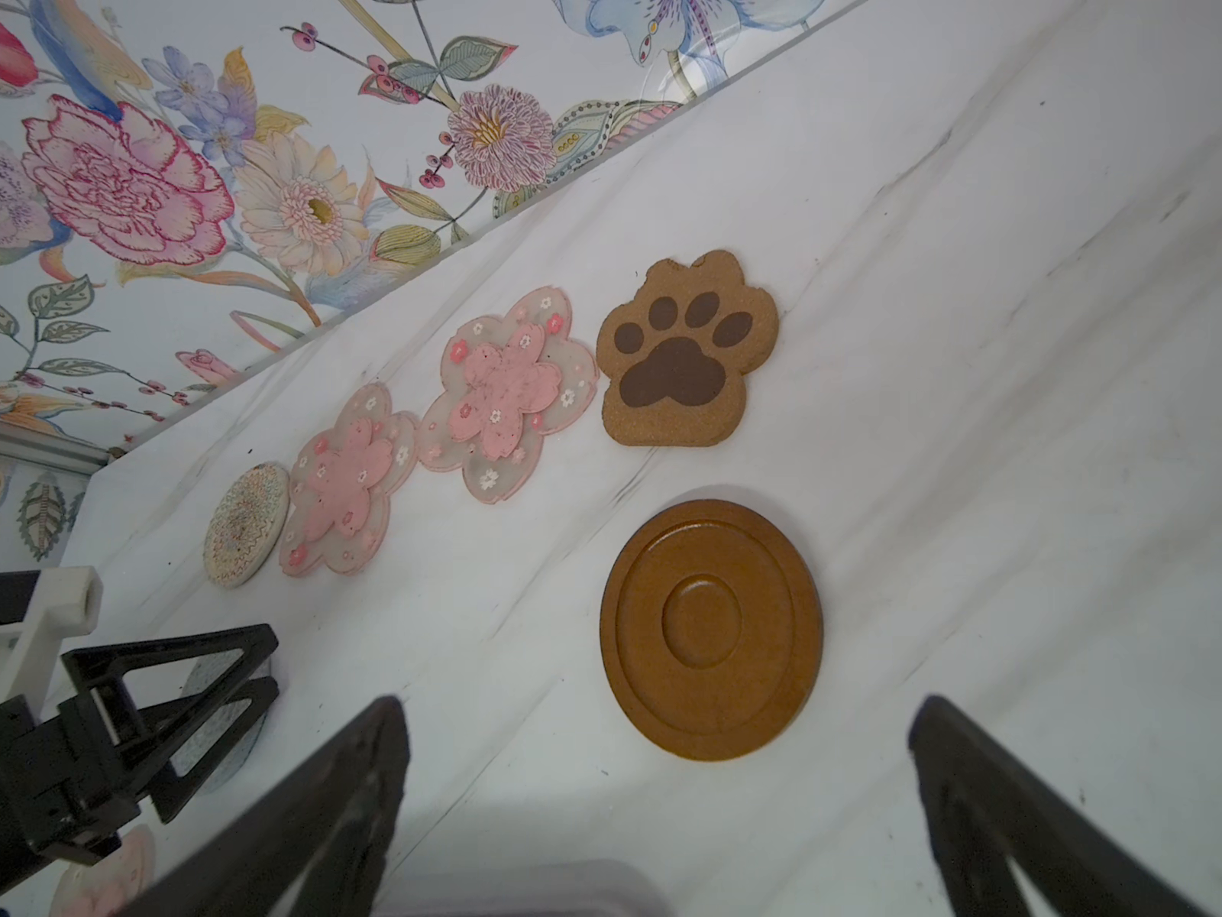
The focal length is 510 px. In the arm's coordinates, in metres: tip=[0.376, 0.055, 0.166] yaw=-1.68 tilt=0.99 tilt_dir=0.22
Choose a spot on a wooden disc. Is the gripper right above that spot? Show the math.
Wooden disc: pixel (710, 603)
Going straight down, the gripper lands at: (799, 708)
Offset right in the picture ≈ -0.038 m
Offset up in the picture ≈ 0.042 m
Picture right, in the arm's axes = (cos(yaw), sin(yaw)) = (cos(-1.68), sin(-1.68)) = (-0.109, -0.994)
Picture up, in the arm's axes = (-sin(yaw), cos(yaw)) = (0.994, -0.109)
Move = offset right · picture right + offset up · picture up = -0.038 · (-0.109, -0.994) + 0.042 · (0.994, -0.109) = (0.046, 0.033) m
Goal = tip + move = (0.376, 0.055) + (0.046, 0.033) = (0.422, 0.088) m
Length of the move = √(0.046² + 0.033²) = 0.057 m
Lined up (within 0.02 m)? 0.057 ≥ 0.02, so no
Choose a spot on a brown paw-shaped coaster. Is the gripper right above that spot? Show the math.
Brown paw-shaped coaster: pixel (680, 341)
Going straight down, the gripper lands at: (799, 708)
Offset right in the picture ≈ -0.047 m
Offset up in the picture ≈ 0.185 m
Picture right, in the arm's axes = (cos(yaw), sin(yaw)) = (cos(-1.68), sin(-1.68)) = (-0.109, -0.994)
Picture up, in the arm's axes = (-sin(yaw), cos(yaw)) = (0.994, -0.109)
Move = offset right · picture right + offset up · picture up = -0.047 · (-0.109, -0.994) + 0.185 · (0.994, -0.109) = (0.189, 0.027) m
Goal = tip + move = (0.376, 0.055) + (0.189, 0.027) = (0.565, 0.082) m
Length of the move = √(0.189² + 0.027²) = 0.191 m
Lined up (within 0.02 m)? 0.191 ≥ 0.02, so no
